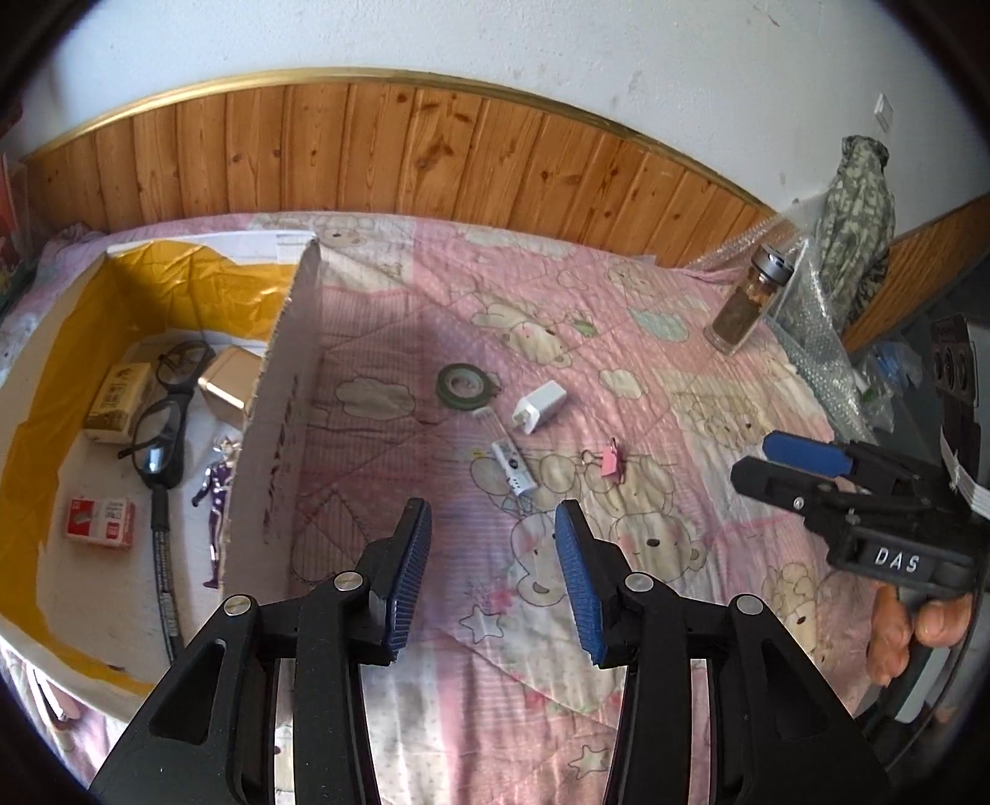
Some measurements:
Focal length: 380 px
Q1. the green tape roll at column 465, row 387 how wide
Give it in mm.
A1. 51 millimetres

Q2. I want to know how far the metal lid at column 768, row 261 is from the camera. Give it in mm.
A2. 409 millimetres

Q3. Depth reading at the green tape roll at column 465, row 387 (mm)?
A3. 338 millimetres

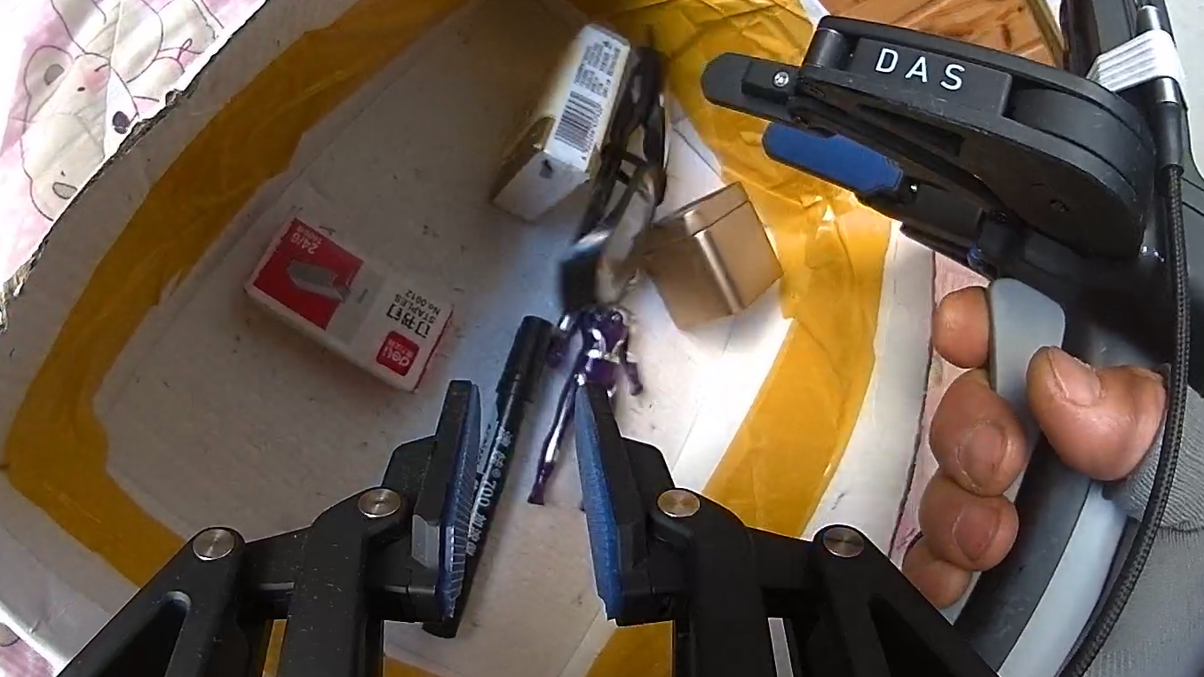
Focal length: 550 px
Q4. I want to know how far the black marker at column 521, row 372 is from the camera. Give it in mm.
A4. 216 millimetres

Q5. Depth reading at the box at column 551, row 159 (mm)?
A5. 198 millimetres

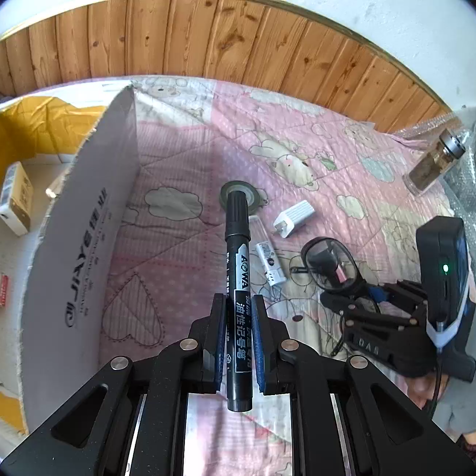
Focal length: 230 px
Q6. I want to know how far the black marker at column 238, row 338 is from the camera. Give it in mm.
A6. 108 millimetres

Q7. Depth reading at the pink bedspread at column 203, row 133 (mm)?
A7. 309 millimetres

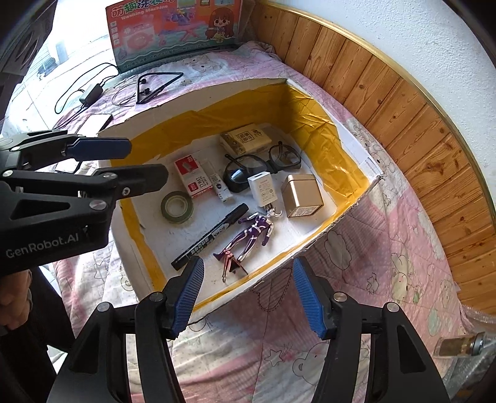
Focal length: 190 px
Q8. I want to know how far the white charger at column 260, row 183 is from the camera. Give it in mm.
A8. 261 millimetres

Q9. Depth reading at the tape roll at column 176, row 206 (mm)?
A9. 268 millimetres

